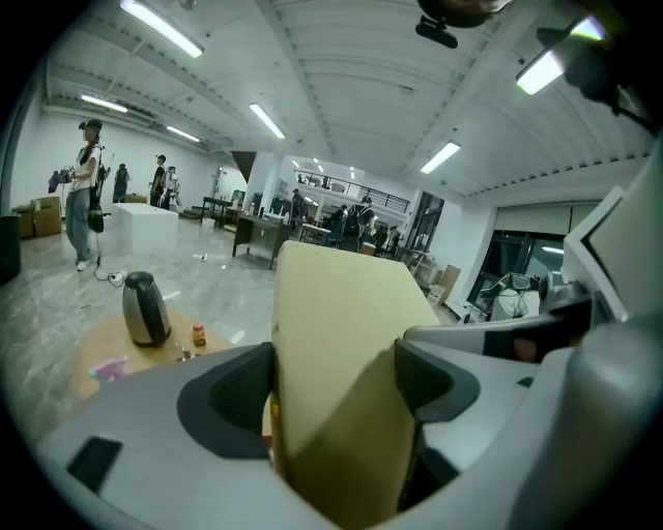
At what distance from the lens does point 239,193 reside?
475.3 cm

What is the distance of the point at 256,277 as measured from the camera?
6.687 ft

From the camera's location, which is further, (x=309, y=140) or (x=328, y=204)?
(x=328, y=204)

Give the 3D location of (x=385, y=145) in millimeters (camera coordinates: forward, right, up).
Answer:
(2657, 1111, 2519)

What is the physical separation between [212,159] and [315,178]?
12.639ft

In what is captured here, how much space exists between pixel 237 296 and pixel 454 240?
16.532 ft

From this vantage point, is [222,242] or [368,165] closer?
[222,242]

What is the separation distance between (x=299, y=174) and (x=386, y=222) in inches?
136.91

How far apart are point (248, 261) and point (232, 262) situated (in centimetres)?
28.4

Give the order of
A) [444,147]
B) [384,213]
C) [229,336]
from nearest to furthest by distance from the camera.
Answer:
[229,336] → [444,147] → [384,213]

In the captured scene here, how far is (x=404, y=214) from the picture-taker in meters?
4.96

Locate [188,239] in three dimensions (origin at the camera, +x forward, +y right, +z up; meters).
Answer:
(2.500, -2.888, 0.573)

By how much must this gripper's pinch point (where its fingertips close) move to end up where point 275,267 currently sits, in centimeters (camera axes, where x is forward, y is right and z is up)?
(251.0, -98.0, 6.0)

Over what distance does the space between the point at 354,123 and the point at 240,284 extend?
322.6cm

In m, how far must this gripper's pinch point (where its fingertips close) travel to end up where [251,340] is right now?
1.22

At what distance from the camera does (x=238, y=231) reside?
240.3 centimetres

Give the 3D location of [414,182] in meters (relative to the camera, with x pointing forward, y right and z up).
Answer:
(3.638, 2.230, 2.294)

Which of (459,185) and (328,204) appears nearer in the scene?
(459,185)

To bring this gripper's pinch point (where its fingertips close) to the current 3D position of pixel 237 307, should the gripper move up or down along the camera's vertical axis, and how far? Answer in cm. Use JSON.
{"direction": "down", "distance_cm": 32.2}

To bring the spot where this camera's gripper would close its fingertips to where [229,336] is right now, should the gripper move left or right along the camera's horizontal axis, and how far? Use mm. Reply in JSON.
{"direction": "left", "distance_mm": 764}

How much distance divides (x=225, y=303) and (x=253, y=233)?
1.70 m

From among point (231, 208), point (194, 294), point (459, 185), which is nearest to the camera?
point (194, 294)

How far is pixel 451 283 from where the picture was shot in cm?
346.3

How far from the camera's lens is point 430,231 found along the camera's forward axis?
15.750 ft

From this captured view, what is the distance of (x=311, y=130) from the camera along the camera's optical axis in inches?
109.77

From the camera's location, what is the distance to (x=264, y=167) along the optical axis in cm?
435.1

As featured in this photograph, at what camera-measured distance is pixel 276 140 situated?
344.5cm
